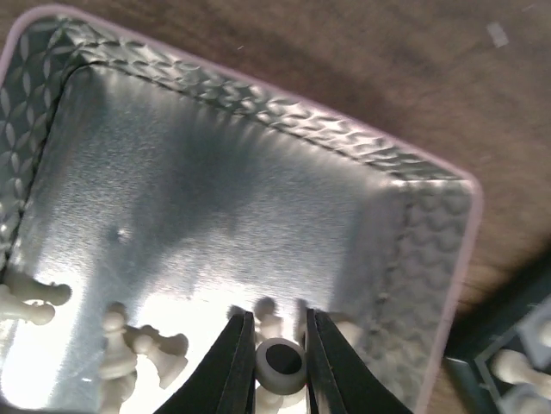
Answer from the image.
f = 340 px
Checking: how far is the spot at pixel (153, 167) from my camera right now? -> ~0.147 meters
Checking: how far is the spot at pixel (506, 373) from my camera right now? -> ~0.186 meters
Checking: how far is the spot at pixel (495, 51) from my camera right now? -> ~0.198 meters
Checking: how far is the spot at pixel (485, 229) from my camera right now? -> ~0.203 meters
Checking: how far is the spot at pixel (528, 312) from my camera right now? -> ~0.195 meters
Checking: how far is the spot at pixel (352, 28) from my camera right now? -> ~0.172 meters
